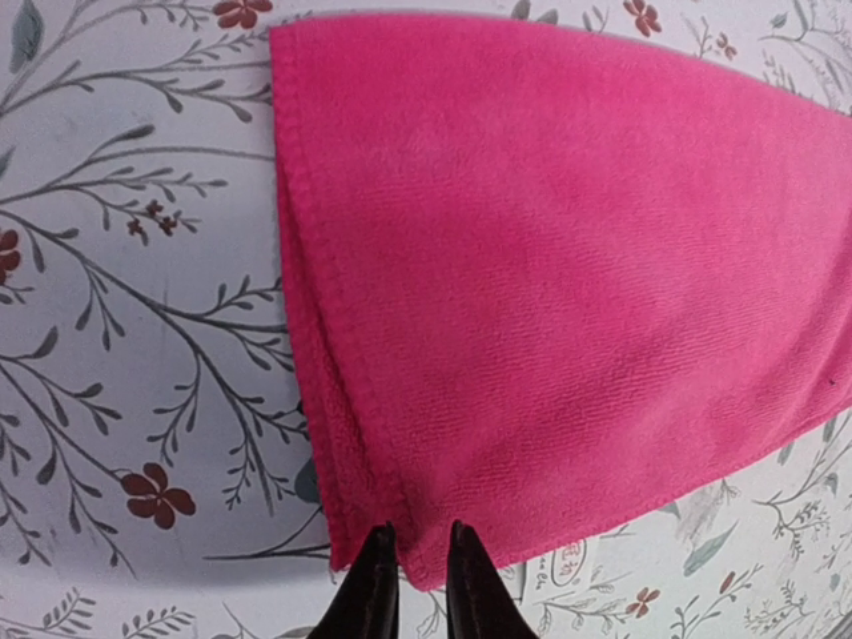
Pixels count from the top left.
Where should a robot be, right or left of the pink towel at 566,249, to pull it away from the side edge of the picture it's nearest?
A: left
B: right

A

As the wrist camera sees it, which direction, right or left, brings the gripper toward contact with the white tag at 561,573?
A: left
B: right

B

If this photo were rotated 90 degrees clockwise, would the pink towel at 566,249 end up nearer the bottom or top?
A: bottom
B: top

A

